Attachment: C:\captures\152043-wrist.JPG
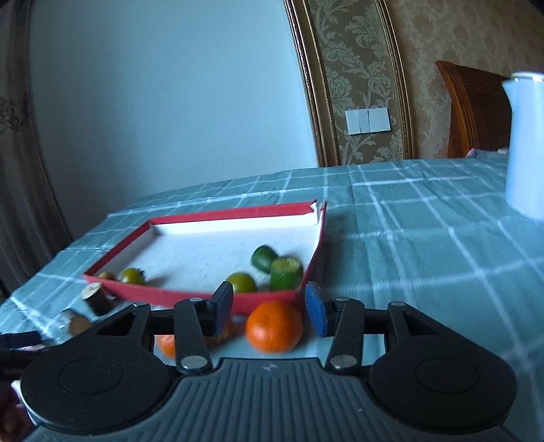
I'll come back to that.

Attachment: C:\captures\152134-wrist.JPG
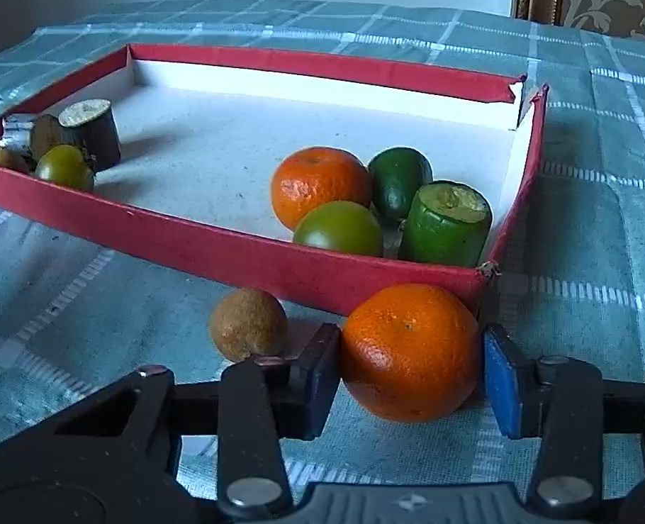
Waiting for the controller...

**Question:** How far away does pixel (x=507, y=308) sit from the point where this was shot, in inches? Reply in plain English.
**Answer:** Approximately 7.9 inches.

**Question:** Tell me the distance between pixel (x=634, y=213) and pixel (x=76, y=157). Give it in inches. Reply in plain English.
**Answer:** They're about 11.7 inches apart.

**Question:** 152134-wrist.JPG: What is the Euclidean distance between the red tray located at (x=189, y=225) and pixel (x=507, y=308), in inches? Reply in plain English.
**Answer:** That's roughly 5.1 inches.

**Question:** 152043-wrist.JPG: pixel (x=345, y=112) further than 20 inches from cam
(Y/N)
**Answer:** Y

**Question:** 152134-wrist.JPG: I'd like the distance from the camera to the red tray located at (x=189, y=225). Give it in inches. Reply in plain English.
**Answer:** The depth is 7.8 inches.

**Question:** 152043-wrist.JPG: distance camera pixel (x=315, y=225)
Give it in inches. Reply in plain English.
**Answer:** Close to 14.5 inches.

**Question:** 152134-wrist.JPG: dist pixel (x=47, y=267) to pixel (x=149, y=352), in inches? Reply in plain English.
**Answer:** I get 3.4 inches.

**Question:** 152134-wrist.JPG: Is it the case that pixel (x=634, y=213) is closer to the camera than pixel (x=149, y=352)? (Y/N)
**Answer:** N

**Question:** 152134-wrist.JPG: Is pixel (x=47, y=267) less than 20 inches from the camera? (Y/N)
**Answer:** Y

